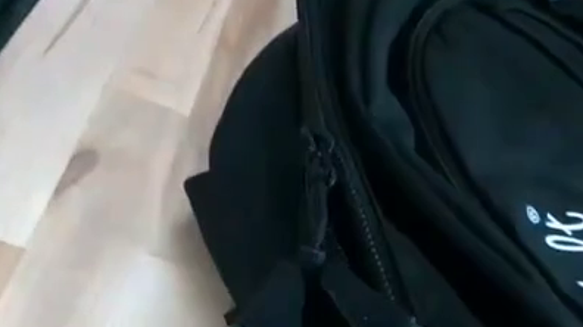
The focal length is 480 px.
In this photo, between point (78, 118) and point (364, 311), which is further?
point (78, 118)

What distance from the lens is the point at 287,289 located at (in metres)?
0.086

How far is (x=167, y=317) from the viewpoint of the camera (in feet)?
0.614

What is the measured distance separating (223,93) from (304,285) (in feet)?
0.626

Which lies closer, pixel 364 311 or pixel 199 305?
pixel 364 311

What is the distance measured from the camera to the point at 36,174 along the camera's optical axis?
0.657 feet

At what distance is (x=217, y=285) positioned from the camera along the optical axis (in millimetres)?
202

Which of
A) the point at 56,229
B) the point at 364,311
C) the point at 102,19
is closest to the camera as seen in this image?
the point at 364,311

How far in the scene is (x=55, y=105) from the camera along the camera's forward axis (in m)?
0.223

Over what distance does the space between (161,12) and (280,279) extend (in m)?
0.233

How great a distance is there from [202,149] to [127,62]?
64 millimetres

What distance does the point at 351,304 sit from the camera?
0.262 feet

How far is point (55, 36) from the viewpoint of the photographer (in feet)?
0.805

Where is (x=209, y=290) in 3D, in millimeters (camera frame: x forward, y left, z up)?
(200, 35, -55)

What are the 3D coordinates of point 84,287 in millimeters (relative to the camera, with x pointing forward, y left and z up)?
(182, 82, -49)

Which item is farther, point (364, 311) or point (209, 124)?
point (209, 124)

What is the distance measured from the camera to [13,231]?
18.4 centimetres

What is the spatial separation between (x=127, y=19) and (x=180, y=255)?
14.4cm

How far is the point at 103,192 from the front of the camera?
0.207m

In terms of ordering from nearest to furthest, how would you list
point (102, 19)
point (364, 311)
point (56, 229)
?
point (364, 311) < point (56, 229) < point (102, 19)

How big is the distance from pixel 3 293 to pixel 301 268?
5.28 inches

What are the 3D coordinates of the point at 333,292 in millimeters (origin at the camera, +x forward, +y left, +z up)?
(85, -7, -23)

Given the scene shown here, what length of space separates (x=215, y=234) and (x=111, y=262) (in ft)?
0.168
